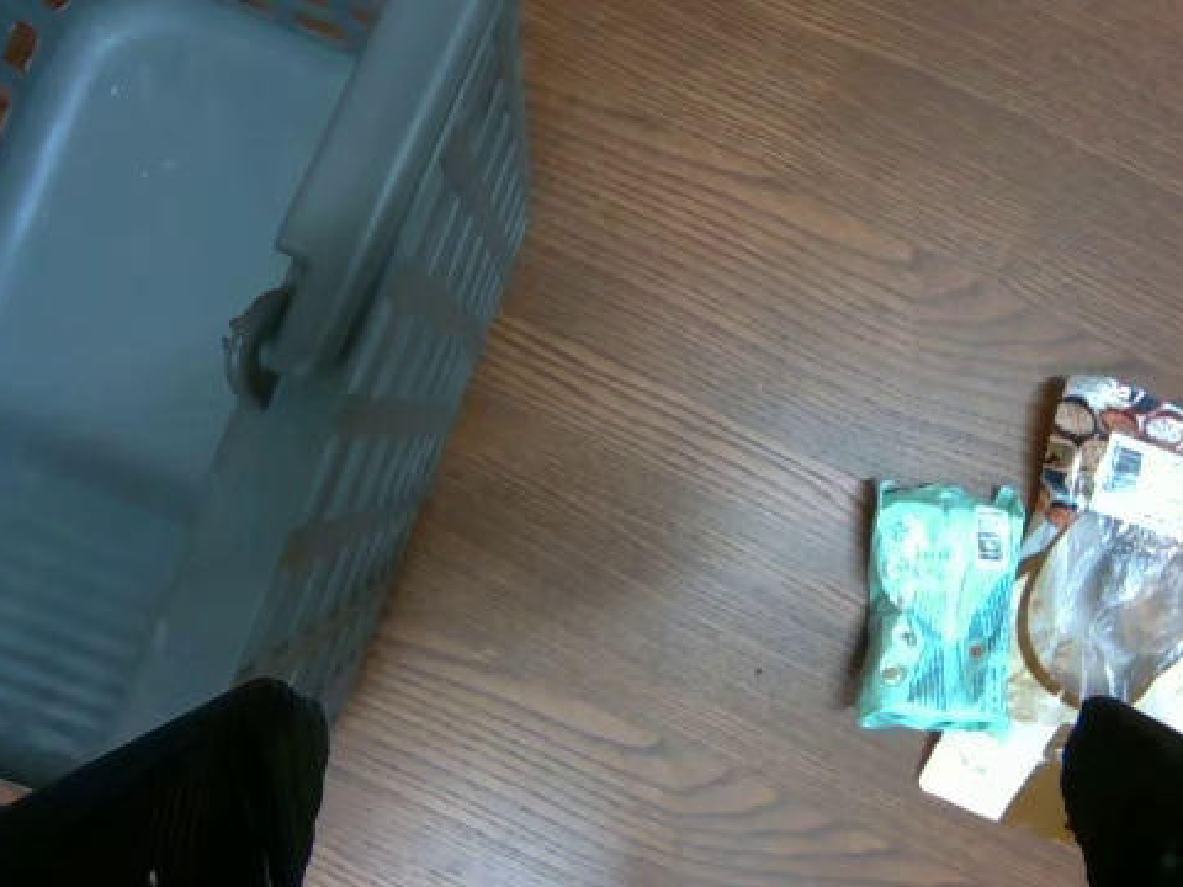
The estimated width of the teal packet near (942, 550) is 0.071 m.
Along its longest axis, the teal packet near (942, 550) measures 0.117 m.
